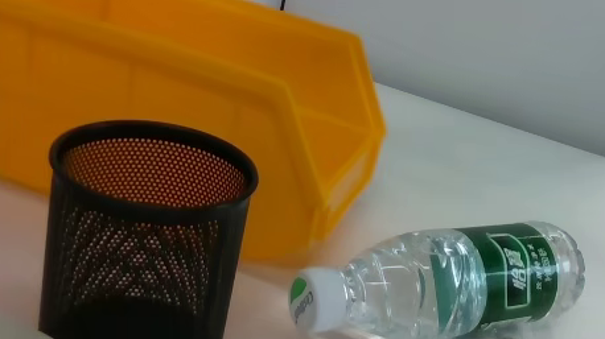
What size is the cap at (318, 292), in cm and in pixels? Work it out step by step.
True size ≈ 3.1 cm
Opposite edges: (318, 268), (318, 331)
Apparent size = 331 − 268 = 63 px
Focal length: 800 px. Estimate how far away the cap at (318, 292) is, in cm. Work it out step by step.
Depth = focal length × true size / apparent size = 800 × 3.1 / 63 = 39.4 cm
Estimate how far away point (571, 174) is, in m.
0.748
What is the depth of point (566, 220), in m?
0.650
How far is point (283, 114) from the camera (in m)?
0.419
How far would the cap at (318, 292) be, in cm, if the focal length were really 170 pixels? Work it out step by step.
Depth = focal length × true size / apparent size = 170 × 3.1 / 63 = 8.4 cm
